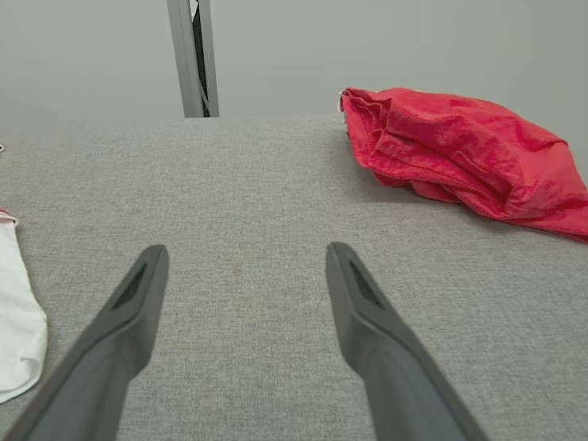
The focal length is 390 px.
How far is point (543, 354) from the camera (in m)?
0.18
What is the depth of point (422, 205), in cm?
27.0
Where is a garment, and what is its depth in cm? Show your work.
Position in the image: (447, 144)
Opposite edges: (345, 114), (587, 189)
Size in the image = √((587 - 345)² + (189 - 114)²) = 253 px
Actual size ≈ 16.1 cm
Distance = focal length · actual size / size in the image = 390 · 16.1 / 253 = 24.8 cm
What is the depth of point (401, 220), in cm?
25.7
